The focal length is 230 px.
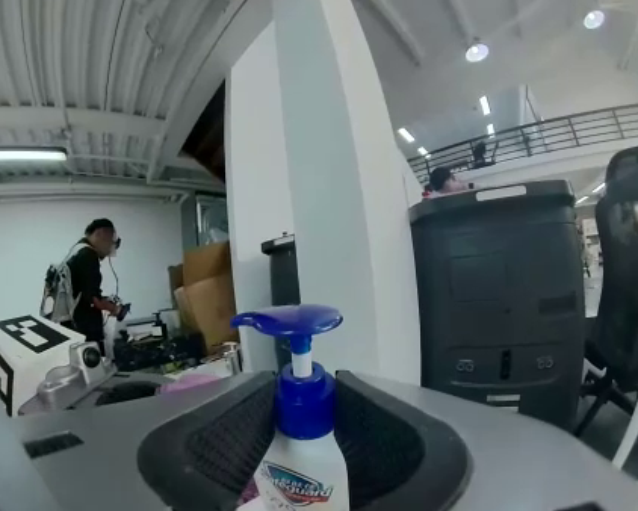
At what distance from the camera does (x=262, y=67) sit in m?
1.42

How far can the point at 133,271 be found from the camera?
9.347ft

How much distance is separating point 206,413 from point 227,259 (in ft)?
4.65

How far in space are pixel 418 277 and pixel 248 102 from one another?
5.058 ft

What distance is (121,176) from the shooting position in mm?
2785

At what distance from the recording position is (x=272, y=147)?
1.43m

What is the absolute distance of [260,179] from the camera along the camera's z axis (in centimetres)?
137.5

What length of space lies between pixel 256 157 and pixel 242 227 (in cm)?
47.2

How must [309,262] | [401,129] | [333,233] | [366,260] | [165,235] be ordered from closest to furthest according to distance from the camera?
[366,260]
[333,233]
[309,262]
[165,235]
[401,129]

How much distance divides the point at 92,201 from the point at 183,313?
295.2 cm

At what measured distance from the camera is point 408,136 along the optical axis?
5154mm

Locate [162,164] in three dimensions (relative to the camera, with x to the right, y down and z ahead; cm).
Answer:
(-200.6, -120.2, 247.1)

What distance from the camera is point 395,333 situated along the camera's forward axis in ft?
1.57

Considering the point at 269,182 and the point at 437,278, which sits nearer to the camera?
the point at 437,278

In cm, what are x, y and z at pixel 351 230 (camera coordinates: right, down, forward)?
(6.5, -5.0, 45.5)

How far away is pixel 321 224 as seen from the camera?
1.659ft

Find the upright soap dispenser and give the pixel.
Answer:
[294, 489]

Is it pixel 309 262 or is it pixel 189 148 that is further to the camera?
pixel 189 148
